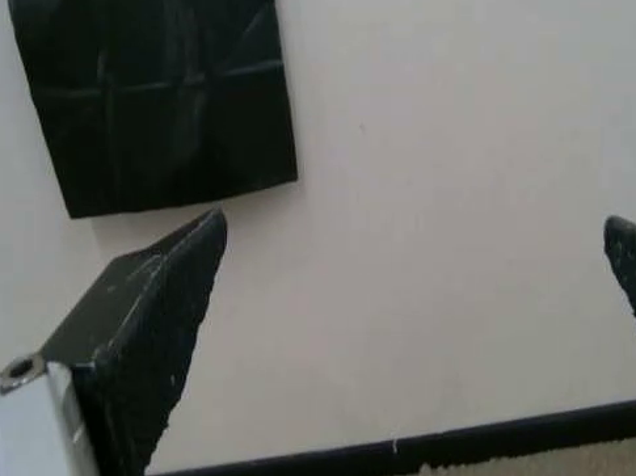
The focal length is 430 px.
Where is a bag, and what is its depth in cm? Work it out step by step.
Location: (143, 9)
Edges: (23, 61), (277, 27)
Apparent size = √((277 - 23)² + (61 - 27)²) = 256 px
Actual size ≈ 30.0 cm
Depth = focal length · actual size / apparent size = 430 · 30.0 / 256 = 50.4 cm
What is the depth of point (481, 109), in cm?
55.5
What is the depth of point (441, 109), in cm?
55.4
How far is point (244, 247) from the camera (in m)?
0.600
